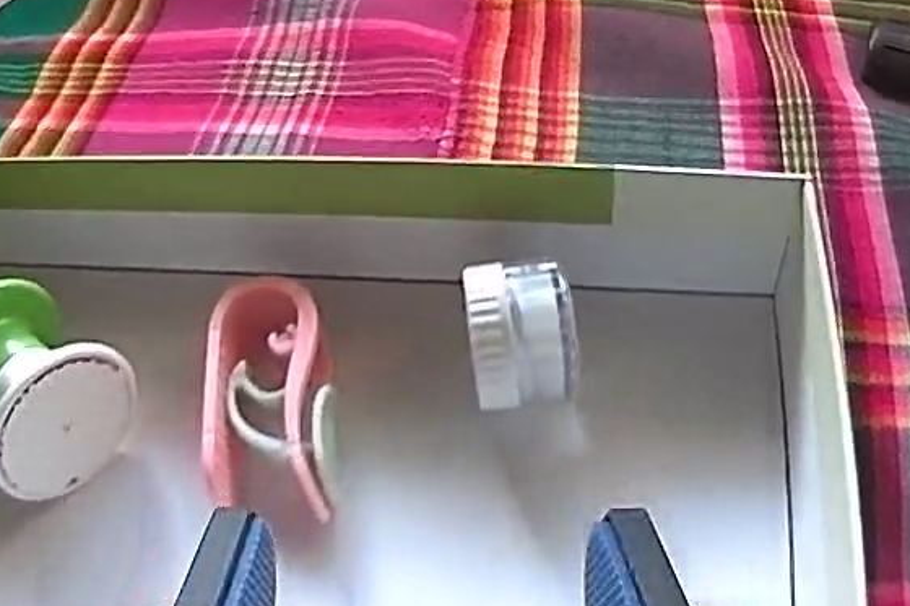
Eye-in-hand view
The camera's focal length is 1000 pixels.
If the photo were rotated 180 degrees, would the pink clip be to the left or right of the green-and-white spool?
left
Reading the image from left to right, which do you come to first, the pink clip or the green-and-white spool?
the green-and-white spool
